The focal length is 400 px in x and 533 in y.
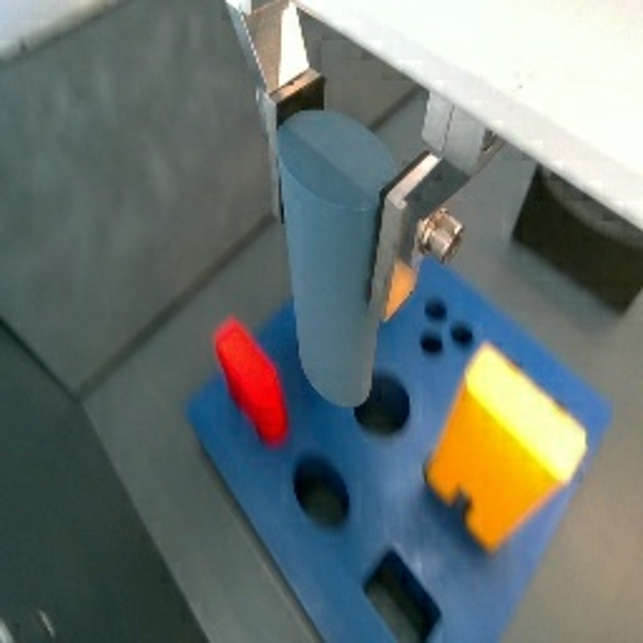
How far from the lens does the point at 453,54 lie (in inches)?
2.86

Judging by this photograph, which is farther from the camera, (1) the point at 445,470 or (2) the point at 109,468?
(2) the point at 109,468

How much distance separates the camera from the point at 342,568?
0.247 metres

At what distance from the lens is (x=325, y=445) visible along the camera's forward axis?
0.283m

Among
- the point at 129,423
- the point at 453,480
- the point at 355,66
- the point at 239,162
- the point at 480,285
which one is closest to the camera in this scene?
the point at 453,480

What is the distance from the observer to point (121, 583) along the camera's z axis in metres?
0.243

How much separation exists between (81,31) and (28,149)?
0.311 ft

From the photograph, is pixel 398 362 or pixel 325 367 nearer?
pixel 325 367

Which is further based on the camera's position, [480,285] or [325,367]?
[480,285]

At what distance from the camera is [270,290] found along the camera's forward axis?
41.3 centimetres

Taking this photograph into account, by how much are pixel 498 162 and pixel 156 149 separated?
396mm

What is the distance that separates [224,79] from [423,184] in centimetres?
37.3

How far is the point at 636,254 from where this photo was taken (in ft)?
1.124

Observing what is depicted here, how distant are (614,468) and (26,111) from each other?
538 mm

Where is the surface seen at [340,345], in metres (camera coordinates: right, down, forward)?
(0.011, 0.007, 0.165)

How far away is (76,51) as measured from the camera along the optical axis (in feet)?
1.157

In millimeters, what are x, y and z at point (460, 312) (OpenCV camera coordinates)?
(123, -7, 328)

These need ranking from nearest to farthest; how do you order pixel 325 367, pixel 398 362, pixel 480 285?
1. pixel 325 367
2. pixel 398 362
3. pixel 480 285

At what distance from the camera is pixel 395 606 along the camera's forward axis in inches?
10.90

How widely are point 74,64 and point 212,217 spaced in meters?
0.157

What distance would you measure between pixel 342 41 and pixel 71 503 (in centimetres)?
46.3

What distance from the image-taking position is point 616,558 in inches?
11.17

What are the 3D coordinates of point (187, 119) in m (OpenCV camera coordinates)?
(-0.130, -0.158, 0.403)
